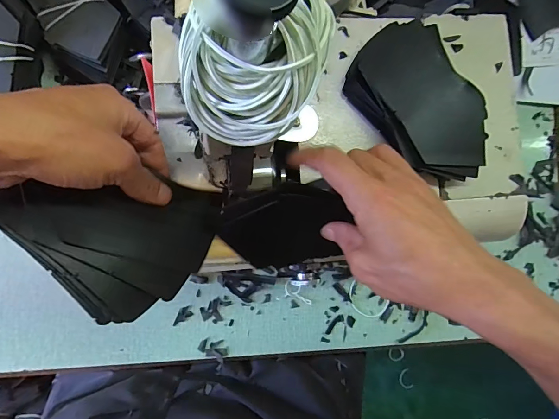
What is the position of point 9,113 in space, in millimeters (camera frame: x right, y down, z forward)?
(-134, -48, 179)

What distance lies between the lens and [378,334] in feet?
1.564

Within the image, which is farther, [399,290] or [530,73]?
[530,73]

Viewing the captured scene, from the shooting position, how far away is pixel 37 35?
39.9cm

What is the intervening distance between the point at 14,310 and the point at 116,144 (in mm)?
327

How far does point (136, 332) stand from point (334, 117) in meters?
0.335

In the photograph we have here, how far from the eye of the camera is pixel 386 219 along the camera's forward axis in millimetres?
218

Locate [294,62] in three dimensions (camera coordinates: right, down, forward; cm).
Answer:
(0.5, -5.3, 13.0)

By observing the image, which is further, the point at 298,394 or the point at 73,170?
the point at 298,394

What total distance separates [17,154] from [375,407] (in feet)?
5.055

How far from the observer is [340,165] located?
0.238 m

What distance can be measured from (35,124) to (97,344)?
32.4 cm

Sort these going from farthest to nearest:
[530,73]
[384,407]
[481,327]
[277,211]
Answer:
[384,407] > [530,73] > [277,211] > [481,327]

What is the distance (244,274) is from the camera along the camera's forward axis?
0.446m

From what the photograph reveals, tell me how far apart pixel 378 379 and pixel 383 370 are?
3.8cm

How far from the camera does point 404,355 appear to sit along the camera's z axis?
4.621ft

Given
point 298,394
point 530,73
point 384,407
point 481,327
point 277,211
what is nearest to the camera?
point 481,327

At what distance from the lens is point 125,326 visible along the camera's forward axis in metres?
0.429

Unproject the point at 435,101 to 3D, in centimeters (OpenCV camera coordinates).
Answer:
(13.7, -9.5, 31.6)

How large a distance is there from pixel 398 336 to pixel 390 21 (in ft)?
1.243

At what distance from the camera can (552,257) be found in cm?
54.3

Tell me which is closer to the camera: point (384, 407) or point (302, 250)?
point (302, 250)

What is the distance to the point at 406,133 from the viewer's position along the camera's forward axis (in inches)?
11.95
